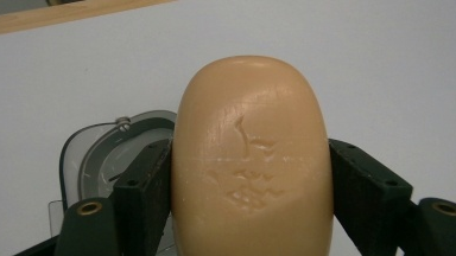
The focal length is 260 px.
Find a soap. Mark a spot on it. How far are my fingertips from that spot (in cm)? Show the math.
Where the fingertips would meet: at (242, 159), depth ≈ 11.4 cm
Soap: at (253, 181), depth ≈ 7.2 cm
Ahead = object depth − fingertip depth = 7.2 − 11.4 = -4.2 cm
Right of the fingertips ≈ -0.1 cm
Down from the fingertips ≈ 0.4 cm
Distance = √(ahead² + right² + down²) = √((-4.2)² + (-0.1)² + 0.4²) = 4.2 cm
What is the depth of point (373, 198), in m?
0.069
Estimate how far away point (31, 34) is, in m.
0.286
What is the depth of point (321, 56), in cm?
29.3
